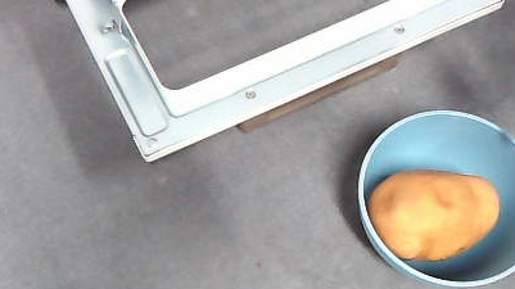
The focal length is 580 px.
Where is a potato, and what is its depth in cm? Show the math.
Pixel: (429, 213)
Opposite edges: (370, 215), (497, 215)
Size in pixels = 497 - 370 = 127 px
Real size ~ 8.3 cm
Distance from the camera = focal length * real size / size in pixels = 580 * 8.3 / 127 = 37.9 cm
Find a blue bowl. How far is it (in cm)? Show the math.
Pixel: (451, 141)
Opposite edges: (452, 112), (452, 285)
Size in pixels = 285 - 112 = 173 px
Real size ~ 11.6 cm
Distance from the camera = focal length * real size / size in pixels = 580 * 11.6 / 173 = 38.9 cm
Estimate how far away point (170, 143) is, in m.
0.39
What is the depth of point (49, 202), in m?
0.42
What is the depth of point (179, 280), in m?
0.41
